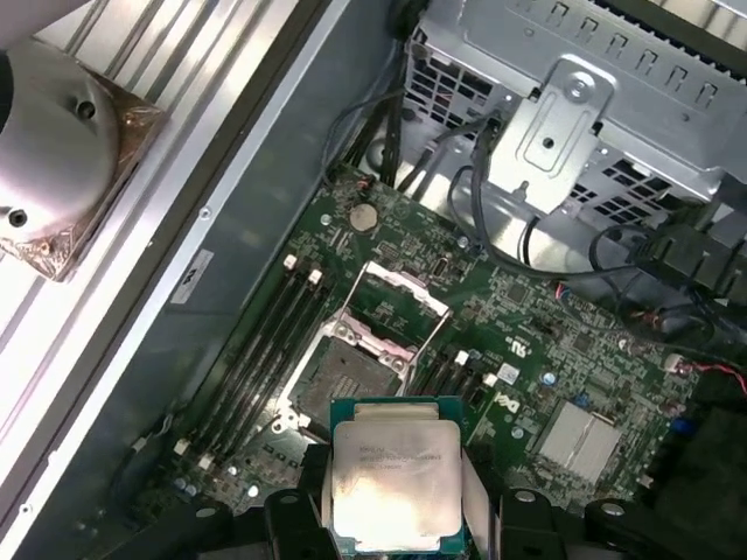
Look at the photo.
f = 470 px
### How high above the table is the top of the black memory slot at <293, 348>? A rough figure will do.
1 inch

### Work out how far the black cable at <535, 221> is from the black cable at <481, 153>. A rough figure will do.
4 inches

